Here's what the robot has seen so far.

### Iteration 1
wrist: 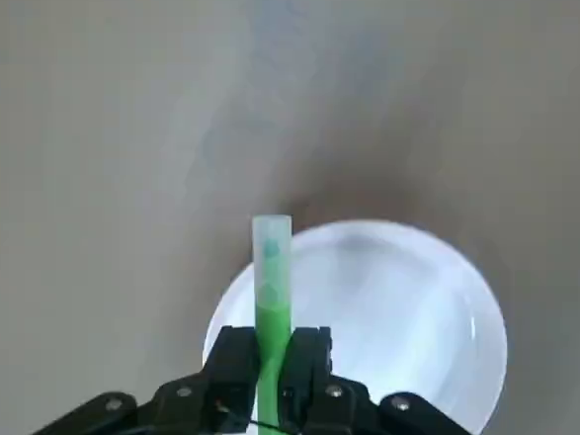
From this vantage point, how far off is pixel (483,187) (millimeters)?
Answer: 232 millimeters
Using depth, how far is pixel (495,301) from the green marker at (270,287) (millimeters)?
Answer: 161 millimeters
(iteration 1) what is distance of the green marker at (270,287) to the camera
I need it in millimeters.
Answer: 130 millimeters

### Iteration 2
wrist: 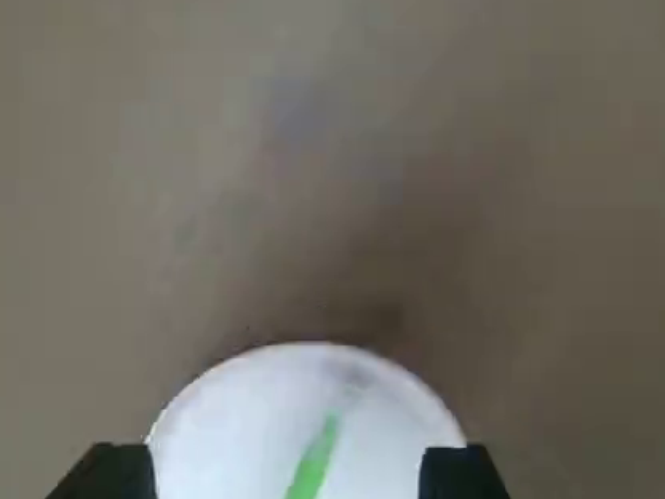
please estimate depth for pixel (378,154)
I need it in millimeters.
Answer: 322 millimeters
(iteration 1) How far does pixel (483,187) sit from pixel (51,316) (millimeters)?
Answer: 281 millimeters
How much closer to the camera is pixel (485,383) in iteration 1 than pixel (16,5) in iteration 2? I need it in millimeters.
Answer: 69 millimeters

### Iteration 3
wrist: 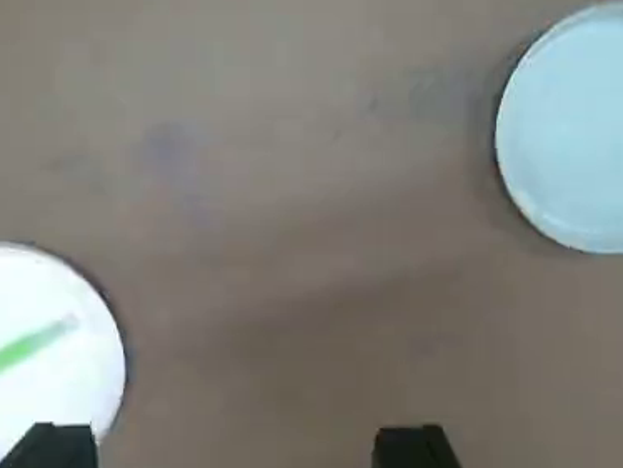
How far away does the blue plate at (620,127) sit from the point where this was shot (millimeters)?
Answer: 501 millimeters
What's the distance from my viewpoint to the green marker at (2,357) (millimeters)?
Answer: 493 millimeters
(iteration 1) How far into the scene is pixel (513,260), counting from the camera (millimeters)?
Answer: 239 millimeters
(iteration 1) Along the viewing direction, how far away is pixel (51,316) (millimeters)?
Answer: 241 millimeters
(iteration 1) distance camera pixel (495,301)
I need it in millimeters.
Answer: 222 millimeters
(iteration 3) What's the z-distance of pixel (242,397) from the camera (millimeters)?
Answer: 514 millimeters
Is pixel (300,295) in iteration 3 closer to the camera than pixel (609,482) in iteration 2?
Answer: No
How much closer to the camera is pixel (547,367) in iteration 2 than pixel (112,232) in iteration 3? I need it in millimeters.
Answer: 152 millimeters
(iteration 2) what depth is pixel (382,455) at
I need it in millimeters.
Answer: 337 millimeters
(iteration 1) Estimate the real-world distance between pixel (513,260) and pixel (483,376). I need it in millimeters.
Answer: 76 millimeters
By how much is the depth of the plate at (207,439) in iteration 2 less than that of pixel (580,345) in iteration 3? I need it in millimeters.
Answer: 194 millimeters
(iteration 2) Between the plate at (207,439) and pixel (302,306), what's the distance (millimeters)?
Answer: 89 millimeters
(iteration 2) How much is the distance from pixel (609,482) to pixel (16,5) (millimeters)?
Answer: 407 millimeters
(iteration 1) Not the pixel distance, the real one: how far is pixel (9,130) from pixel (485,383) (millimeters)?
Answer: 326 millimeters
